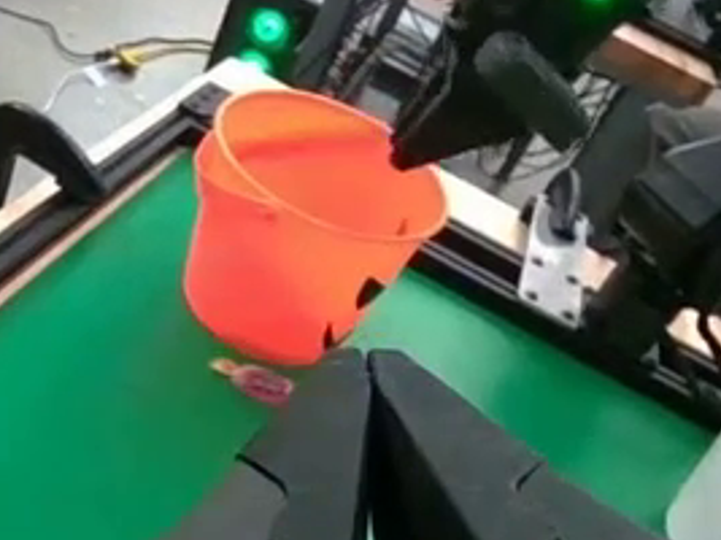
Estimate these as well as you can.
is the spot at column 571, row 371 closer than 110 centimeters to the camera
yep
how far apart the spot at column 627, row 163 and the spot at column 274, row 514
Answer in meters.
1.707 meters
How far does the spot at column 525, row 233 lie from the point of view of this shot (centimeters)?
78.0 centimeters
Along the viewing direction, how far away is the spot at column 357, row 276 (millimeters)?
471 millimeters
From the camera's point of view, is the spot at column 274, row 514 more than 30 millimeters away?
yep
